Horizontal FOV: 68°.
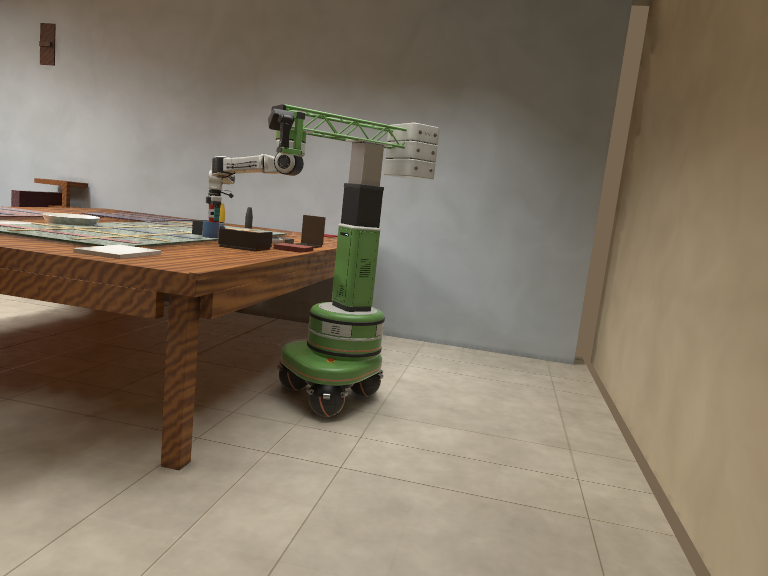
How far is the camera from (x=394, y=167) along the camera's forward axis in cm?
299.3

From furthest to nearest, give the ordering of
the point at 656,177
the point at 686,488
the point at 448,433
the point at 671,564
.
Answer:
the point at 656,177
the point at 448,433
the point at 686,488
the point at 671,564

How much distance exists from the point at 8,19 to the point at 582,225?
5248 millimetres

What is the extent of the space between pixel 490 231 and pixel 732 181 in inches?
90.75

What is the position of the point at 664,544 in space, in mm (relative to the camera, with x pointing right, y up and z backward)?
(980, -896, -1973)

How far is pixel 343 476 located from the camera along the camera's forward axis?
2.211 m

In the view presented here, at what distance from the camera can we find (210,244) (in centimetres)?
294.8

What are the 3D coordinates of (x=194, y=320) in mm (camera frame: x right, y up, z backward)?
(-698, -120, -2079)

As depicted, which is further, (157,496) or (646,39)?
(646,39)

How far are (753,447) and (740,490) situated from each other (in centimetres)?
14.9

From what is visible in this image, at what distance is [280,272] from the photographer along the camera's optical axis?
105.07 inches

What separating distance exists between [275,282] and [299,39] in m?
2.696

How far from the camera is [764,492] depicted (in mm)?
1559

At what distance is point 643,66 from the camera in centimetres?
401.8

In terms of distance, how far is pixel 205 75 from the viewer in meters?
4.689

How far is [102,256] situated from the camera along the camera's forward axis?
2110mm

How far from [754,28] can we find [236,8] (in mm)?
3791

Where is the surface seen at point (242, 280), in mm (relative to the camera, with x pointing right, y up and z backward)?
(-573, 30, -2286)

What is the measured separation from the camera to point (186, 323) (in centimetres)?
203.5

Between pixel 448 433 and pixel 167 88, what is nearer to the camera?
pixel 448 433

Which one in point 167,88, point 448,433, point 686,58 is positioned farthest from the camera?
point 167,88

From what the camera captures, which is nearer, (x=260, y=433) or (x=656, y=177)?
(x=260, y=433)

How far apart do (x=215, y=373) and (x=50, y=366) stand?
2.846 ft
